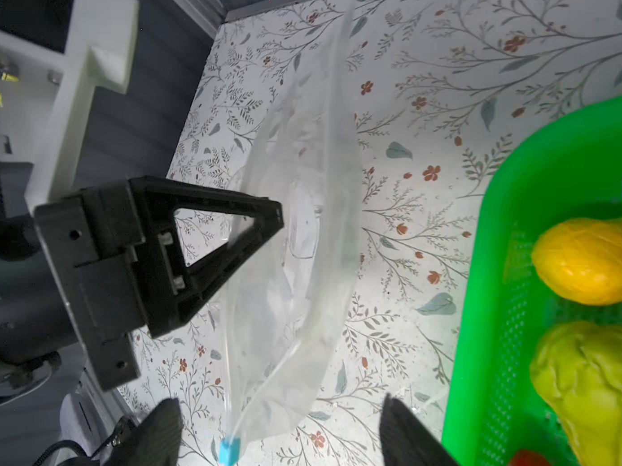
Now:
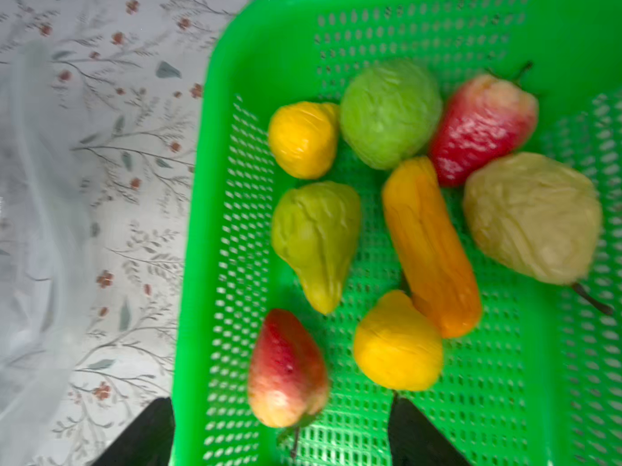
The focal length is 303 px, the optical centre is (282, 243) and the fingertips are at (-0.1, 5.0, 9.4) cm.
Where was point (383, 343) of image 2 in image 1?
out of view
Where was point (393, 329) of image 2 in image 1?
out of view
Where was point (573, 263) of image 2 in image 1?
out of view
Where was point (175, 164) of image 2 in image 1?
[400, 246]
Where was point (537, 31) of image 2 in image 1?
out of view
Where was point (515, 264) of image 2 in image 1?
out of view
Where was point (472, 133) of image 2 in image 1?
out of view
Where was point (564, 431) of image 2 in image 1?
out of view
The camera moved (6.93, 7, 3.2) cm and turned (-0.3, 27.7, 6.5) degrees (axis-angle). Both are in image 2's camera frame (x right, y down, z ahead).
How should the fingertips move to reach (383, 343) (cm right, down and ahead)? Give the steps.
Match in image 1: out of view, so can't triangulate
Depth by eye: about 18.5 cm
Right of the camera: about 6.2 cm
Down from the camera: about 5.7 cm
From the fingertips = (right, down, depth) - fingertips = (6.2, 5.7, 18.5) - (-0.1, 5.0, 9.4) = (6.3, 0.7, 9.1) cm
Between the fingers? no
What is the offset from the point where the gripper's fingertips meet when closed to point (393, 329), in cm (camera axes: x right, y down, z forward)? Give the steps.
Match in image 1: out of view, so can't triangulate
Depth by eye: about 18.6 cm
Right of the camera: about 6.9 cm
Down from the camera: about 5.0 cm
From the fingertips = (right, down, depth) - fingertips = (6.9, 5.0, 18.6) - (-0.1, 5.0, 9.4) = (7.0, 0.0, 9.2) cm
Between the fingers? no
